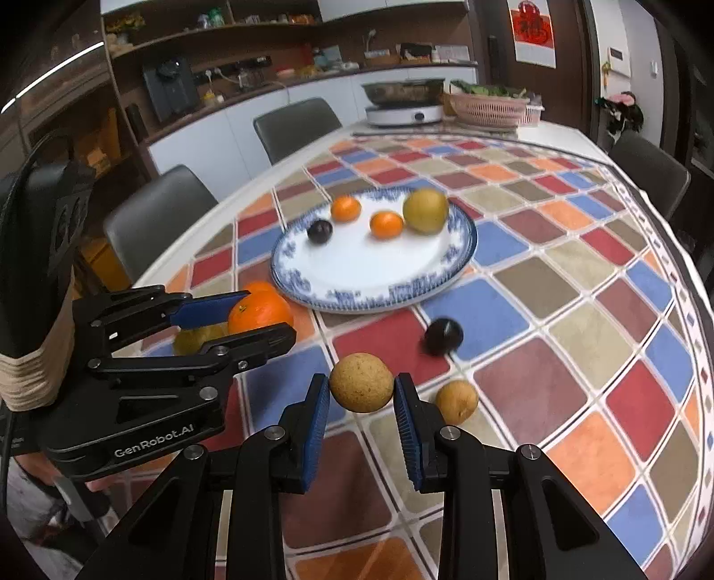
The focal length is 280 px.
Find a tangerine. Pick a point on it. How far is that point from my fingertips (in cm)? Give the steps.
Where the fingertips would meet: at (363, 383), depth ≈ 12.9 cm
Tangerine: at (385, 224), depth ≈ 26.9 cm
Forward = object depth - fingertip depth = 26.9 - 12.9 = 14.0 cm
Right of the fingertips ≈ 2.3 cm
Down from the fingertips ≈ -12.0 cm
Straight-line distance = √(forward² + right² + down²) = √(14.0² + 2.3² + (-12.0)²) = 18.6 cm
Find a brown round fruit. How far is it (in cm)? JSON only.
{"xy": [360, 381], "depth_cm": 11.2}
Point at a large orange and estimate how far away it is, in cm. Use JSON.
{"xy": [261, 308], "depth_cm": 14.0}
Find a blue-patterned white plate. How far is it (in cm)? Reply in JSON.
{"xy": [358, 272], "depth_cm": 25.5}
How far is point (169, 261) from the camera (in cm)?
38.2
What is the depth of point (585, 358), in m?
0.154
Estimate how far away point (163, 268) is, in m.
0.368
